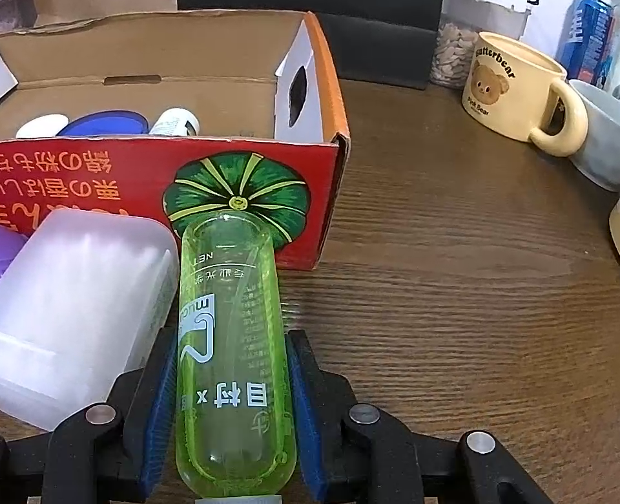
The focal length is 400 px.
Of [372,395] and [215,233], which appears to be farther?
[372,395]

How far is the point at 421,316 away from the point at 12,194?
0.196 metres

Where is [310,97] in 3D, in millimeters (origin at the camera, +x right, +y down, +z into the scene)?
(2, -80, 197)

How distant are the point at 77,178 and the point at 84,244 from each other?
0.030 metres

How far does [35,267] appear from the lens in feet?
0.388

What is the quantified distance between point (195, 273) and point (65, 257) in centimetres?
5.4

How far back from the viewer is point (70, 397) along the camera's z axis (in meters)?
0.092

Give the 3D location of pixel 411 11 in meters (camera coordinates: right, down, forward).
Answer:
(0.106, -0.220, 0.316)

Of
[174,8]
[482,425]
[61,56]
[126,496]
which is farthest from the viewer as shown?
[174,8]

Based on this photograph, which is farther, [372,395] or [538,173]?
[538,173]

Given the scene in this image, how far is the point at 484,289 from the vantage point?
0.193m

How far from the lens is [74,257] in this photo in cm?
12.3

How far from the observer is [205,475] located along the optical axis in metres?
0.078

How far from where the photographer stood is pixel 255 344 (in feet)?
0.324

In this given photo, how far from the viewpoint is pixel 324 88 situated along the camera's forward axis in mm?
176

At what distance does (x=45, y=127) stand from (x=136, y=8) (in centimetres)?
20.1

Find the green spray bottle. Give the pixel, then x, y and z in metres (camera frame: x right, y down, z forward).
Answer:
(232, 347), at (-0.019, 0.024, 0.096)

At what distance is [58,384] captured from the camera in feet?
0.304
